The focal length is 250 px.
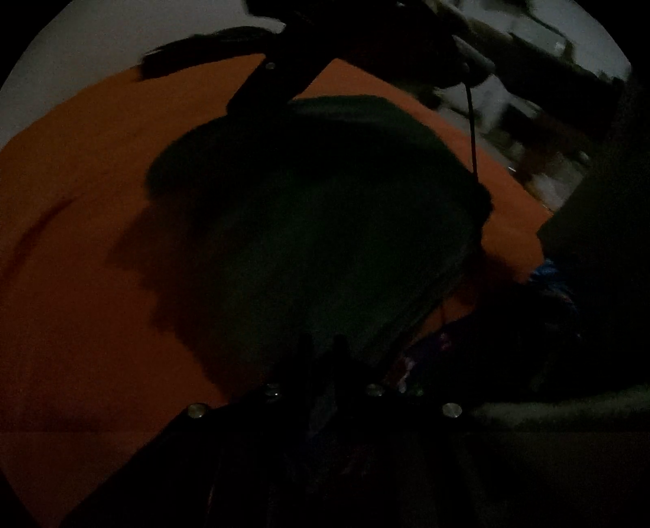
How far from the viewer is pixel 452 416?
0.07 m

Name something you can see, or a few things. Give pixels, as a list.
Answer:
- dark green garment [325,227]
- orange bedspread [81,243]
